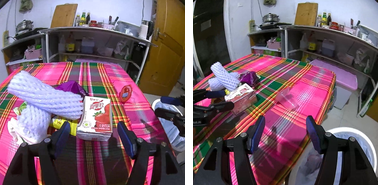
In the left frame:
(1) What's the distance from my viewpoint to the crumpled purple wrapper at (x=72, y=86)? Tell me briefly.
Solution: About 172 millimetres from the camera.
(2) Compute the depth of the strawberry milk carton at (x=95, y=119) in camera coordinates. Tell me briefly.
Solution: It's about 130 millimetres away.
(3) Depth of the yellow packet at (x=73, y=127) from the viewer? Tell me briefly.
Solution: Estimated at 139 millimetres.
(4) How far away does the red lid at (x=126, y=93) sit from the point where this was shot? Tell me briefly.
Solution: Looks like 199 millimetres.
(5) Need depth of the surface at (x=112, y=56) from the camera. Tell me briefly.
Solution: Roughly 1052 millimetres from the viewpoint.
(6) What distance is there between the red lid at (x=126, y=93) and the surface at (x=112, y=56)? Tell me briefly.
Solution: Approximately 988 millimetres.
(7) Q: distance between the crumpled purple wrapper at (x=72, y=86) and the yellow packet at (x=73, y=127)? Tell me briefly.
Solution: Roughly 79 millimetres.
